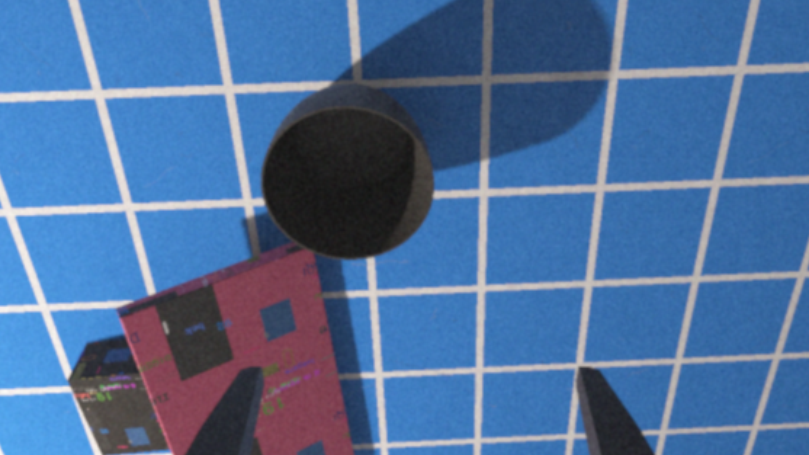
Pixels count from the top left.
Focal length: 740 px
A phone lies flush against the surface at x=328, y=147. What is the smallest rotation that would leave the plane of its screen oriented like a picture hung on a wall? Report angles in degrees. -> approx. 90°
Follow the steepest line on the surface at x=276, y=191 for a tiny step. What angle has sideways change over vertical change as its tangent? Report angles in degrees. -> approx. 5°
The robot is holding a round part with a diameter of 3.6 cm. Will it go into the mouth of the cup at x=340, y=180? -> yes
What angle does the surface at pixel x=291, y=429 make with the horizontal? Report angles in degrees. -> approx. 29°
